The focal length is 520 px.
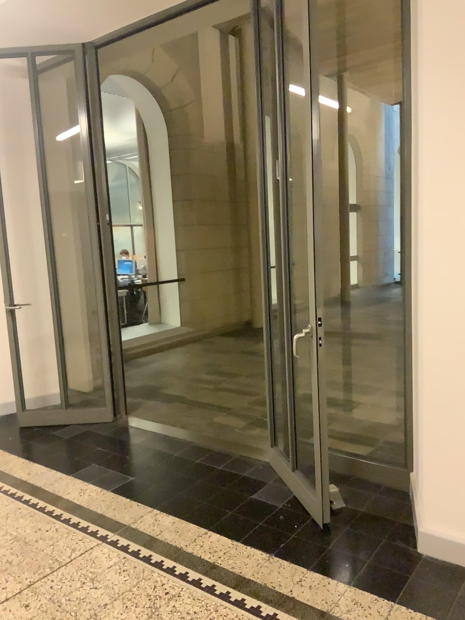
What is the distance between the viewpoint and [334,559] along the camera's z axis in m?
2.42

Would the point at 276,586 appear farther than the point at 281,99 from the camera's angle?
No

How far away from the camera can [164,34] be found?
3945 millimetres

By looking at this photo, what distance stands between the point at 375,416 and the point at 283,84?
2.58m

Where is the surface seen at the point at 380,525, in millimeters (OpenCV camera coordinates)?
(769, 1149, 2670)

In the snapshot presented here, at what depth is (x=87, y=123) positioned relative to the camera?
13.5 feet

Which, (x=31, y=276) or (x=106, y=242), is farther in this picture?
(x=31, y=276)

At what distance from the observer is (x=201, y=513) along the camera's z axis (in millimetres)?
2877

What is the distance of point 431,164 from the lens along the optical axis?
223cm

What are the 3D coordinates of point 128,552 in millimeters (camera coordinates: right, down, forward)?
(-511, 1234, 2562)

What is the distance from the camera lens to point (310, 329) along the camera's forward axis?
2.57 metres

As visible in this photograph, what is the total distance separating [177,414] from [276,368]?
1.48 m

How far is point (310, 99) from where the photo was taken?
7.90ft

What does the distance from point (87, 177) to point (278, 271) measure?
6.39ft

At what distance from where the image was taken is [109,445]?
388cm

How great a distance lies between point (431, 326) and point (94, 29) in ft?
11.3

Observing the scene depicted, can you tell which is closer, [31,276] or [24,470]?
[24,470]

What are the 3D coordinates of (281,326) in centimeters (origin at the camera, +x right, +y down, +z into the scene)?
(31, 15, 326)

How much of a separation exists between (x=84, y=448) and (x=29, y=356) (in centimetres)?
120

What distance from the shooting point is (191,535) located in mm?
2674

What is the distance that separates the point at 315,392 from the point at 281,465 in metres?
0.90

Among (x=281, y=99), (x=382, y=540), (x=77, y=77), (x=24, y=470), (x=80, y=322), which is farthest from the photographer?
(x=80, y=322)

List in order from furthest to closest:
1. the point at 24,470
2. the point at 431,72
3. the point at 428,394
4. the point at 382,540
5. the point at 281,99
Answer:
the point at 24,470 → the point at 281,99 → the point at 382,540 → the point at 428,394 → the point at 431,72
